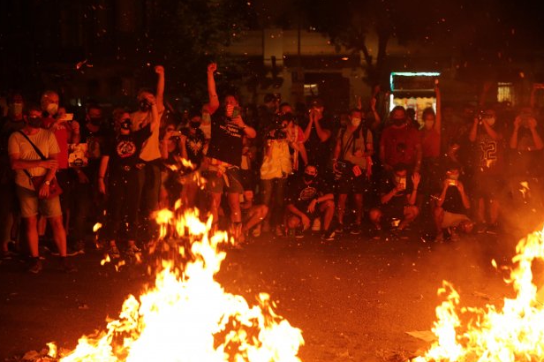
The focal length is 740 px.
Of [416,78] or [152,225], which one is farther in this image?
[416,78]

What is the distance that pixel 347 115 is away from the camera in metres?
11.5

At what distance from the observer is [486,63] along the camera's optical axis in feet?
73.3

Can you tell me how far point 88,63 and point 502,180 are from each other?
2405 centimetres

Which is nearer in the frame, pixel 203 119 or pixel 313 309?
pixel 313 309

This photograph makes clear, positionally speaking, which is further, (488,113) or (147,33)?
(147,33)

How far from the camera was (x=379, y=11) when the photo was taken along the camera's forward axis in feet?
85.1

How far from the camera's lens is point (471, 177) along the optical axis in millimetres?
11539

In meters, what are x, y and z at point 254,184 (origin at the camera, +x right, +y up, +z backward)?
(-0.27, -0.06, -11.77)

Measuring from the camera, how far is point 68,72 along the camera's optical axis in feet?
86.3

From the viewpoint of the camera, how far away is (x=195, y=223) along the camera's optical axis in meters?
10.3

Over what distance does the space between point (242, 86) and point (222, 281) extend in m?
24.6

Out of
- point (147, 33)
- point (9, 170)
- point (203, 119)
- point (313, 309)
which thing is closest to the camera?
point (313, 309)

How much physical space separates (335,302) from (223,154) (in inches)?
117

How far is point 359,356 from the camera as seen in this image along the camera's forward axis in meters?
5.55

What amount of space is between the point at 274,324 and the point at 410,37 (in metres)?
21.1

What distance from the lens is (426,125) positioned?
39.3 ft

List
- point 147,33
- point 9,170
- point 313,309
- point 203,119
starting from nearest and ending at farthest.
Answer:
point 313,309
point 9,170
point 203,119
point 147,33

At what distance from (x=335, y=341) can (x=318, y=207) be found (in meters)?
5.26

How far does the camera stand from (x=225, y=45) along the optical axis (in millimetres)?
27772

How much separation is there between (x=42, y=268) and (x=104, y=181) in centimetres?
152

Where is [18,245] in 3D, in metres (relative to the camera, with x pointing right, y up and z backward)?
(-3.27, -0.84, -9.58)

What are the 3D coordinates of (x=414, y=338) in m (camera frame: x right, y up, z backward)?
(1.15, -1.27, -5.99)
